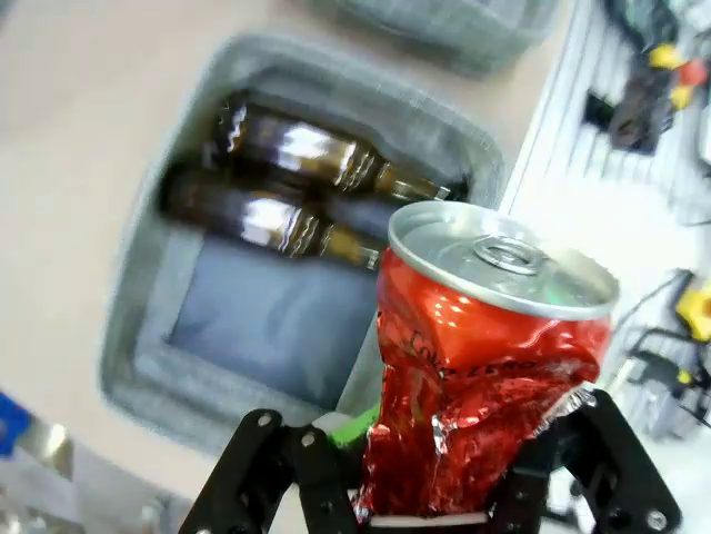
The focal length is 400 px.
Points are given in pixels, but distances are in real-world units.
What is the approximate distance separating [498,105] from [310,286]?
230 millimetres

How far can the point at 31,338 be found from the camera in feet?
1.053

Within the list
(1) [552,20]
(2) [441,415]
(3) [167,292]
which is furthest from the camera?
(3) [167,292]

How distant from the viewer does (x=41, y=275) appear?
1.028ft

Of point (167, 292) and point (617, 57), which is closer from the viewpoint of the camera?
point (167, 292)

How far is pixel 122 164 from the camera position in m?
0.307

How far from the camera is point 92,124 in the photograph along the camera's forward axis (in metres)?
0.297

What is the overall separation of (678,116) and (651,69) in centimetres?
16.3

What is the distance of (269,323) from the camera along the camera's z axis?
0.331 m

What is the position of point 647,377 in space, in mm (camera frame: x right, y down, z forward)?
(444, 159, 485)

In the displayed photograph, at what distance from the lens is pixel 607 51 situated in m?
0.456

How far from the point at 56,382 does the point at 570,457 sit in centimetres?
44.7

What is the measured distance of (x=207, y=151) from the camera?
0.272 meters

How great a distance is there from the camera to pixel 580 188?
1.581ft

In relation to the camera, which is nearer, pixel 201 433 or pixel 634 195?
pixel 201 433

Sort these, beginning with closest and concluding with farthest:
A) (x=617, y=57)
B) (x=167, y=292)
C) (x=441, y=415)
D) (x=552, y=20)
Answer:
(x=441, y=415) → (x=552, y=20) → (x=167, y=292) → (x=617, y=57)

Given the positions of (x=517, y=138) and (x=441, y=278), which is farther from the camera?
(x=517, y=138)

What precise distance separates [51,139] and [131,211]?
0.124 m

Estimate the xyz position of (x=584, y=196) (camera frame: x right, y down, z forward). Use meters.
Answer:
(0.314, -0.105, 0.484)

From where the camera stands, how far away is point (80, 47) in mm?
282

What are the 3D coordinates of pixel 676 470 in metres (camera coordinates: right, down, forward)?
(0.523, 0.321, 0.447)

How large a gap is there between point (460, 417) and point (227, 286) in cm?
27.3

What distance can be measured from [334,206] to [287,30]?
0.162 m
